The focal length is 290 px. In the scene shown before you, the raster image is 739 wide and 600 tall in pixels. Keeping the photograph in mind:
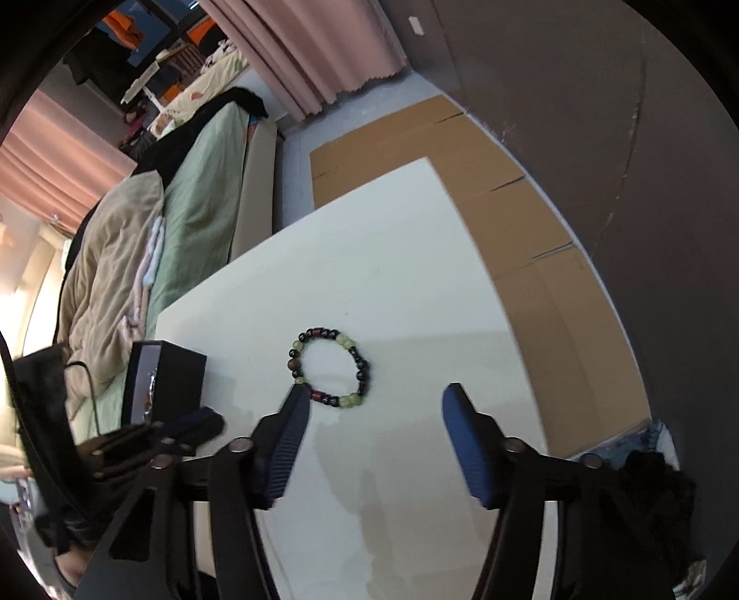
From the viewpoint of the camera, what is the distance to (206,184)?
600 millimetres

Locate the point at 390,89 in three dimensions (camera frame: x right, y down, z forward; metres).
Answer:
(0.091, -1.196, 1.139)

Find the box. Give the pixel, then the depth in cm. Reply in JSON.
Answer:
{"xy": [161, 383], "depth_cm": 21.6}

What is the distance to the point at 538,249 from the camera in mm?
595

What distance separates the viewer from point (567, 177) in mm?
475

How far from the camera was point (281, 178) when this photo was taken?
3.844 feet

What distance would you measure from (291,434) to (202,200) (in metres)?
0.71

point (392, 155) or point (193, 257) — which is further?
point (392, 155)

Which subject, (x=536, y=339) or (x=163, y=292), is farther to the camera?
(x=536, y=339)

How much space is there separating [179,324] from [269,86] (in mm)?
1392

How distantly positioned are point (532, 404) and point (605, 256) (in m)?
0.55

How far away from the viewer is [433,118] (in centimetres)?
91.8

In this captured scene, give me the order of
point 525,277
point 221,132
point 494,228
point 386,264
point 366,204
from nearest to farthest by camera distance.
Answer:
point 386,264, point 366,204, point 525,277, point 494,228, point 221,132

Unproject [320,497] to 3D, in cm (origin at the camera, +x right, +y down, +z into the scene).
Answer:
(-3.8, 12.9, 17.2)

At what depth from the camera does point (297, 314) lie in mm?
235

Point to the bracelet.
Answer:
[330, 366]

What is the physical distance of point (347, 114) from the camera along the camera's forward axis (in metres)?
1.18

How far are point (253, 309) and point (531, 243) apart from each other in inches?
25.18

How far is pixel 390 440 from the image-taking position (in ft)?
0.55
